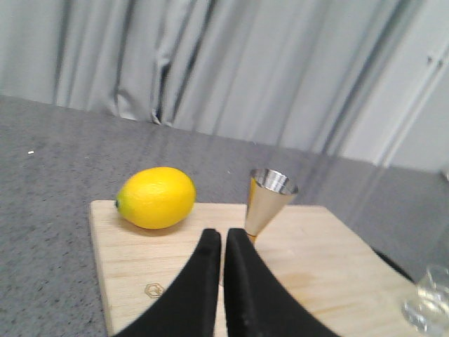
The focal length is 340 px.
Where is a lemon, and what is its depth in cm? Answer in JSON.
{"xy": [156, 198], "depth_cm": 34.8}
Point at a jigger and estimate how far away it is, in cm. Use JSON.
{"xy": [264, 187], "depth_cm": 29.6}
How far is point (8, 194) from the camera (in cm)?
38.7
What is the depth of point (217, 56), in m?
0.736
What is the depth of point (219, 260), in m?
0.093
